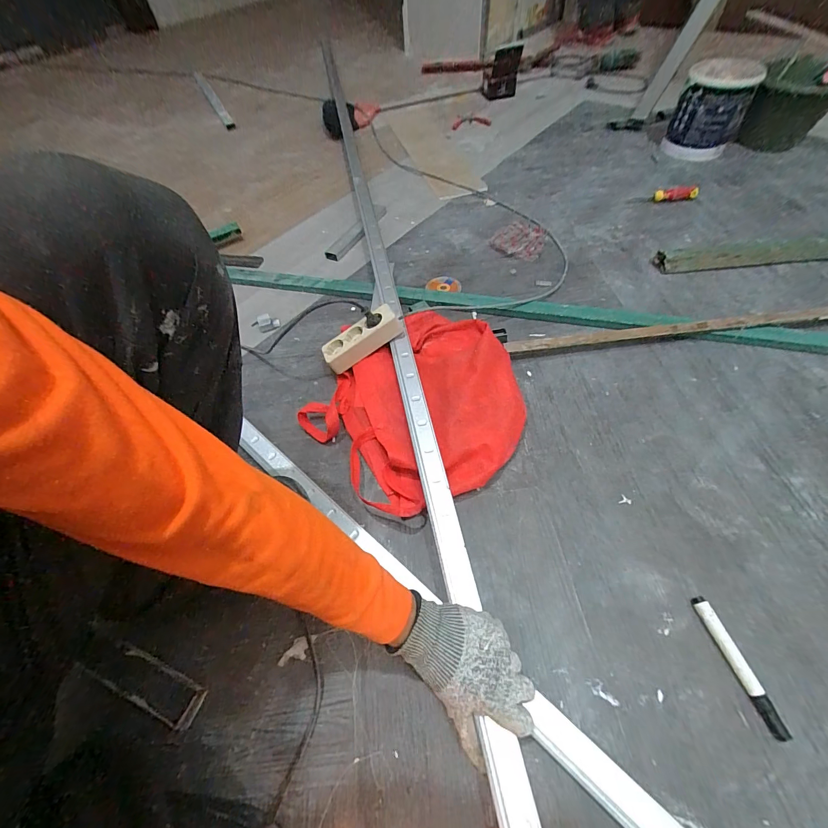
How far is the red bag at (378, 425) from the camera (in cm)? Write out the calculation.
Opposite edges: (351, 483), (505, 349)
Actual size parallel to the image plane ~ 34.8 cm
Apparent size = sqrt((505 - 351)**2 + (483 - 349)**2) = 204 px
Focal length ~ 370 px
Distance = focal length * actual size / apparent size = 370 * 34.8 / 204 = 63.1 cm
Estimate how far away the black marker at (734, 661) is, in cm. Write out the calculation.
Opposite edges: (696, 597), (787, 742)
Actual size parallel to the image plane ~ 20.0 cm
Apparent size = sqrt((787 - 696)**2 + (742 - 597)**2) = 171 px
Distance = focal length * actual size / apparent size = 370 * 20.0 / 171 = 43.3 cm
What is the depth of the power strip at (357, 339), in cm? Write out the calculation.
Opposite edges: (326, 363), (396, 315)
Actual size parallel to the image plane ~ 16.1 cm
Apparent size = sqrt((396 - 326)**2 + (363 - 315)**2) = 85 px
Distance = focal length * actual size / apparent size = 370 * 16.1 / 85 = 70.1 cm
